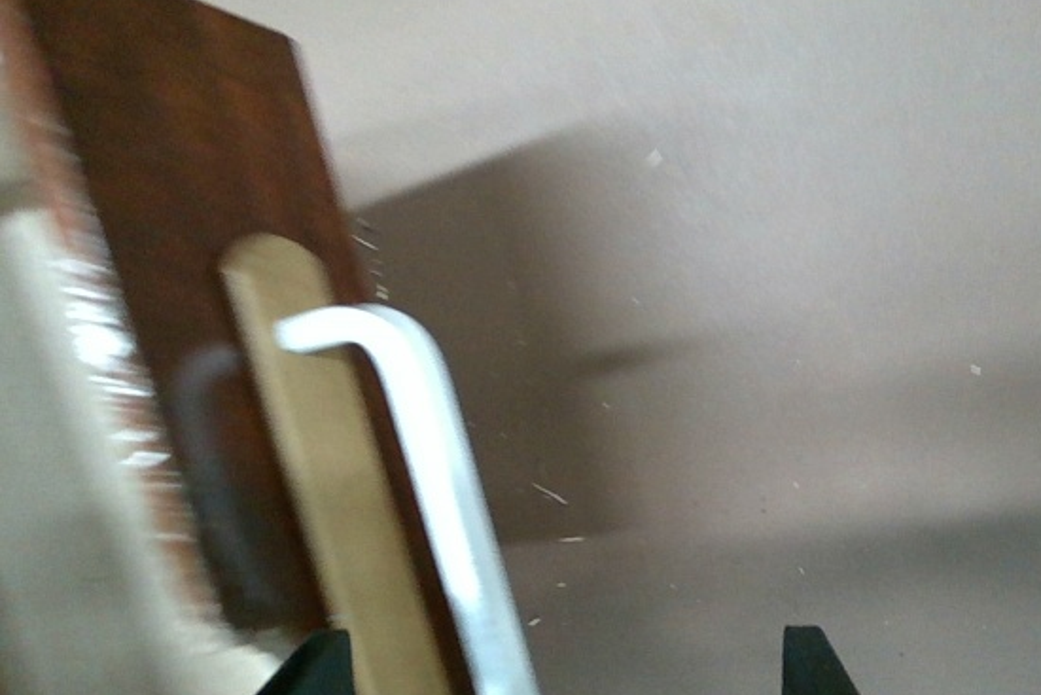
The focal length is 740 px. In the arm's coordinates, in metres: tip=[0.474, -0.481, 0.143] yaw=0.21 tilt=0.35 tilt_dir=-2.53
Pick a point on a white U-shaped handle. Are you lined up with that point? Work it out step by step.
White U-shaped handle: pixel (405, 356)
Spot straight below the gripper: (699, 455)
Offset right in the picture ≈ -0.032 m
Offset up in the picture ≈ 0.068 m
Picture right, in the arm's axes = (cos(yaw), sin(yaw)) = (cos(0.21), sin(0.21)) = (0.978, 0.208)
Picture up, in the arm's axes = (-sin(yaw), cos(yaw)) = (-0.208, 0.978)
Move = offset right * picture right + offset up * picture up = -0.032 * (0.978, 0.208) + 0.068 * (-0.208, 0.978) = (-0.045, 0.060) m
Goal = tip + move = (0.474, -0.481) + (-0.045, 0.060) = (0.429, -0.421) m
Length of the move = sqrt((-0.045)^2 + 0.060^2) = 0.075 m
Lined up (within 0.02 m)? 0.075 >= 0.02, so no
